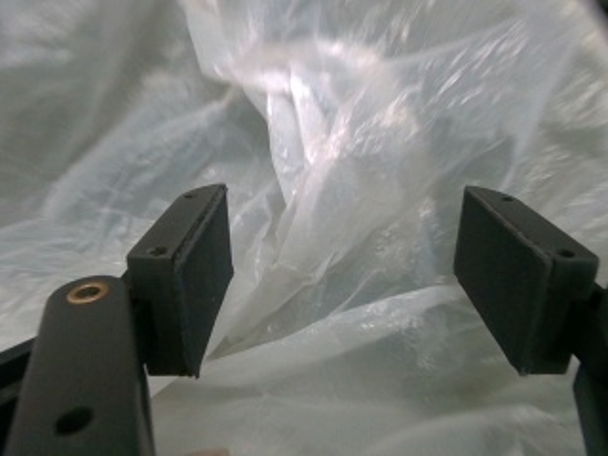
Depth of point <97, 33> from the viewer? Somewhere near 304mm.
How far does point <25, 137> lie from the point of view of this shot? It's roughly 286mm from the lens.
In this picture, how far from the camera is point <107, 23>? That's 304mm.
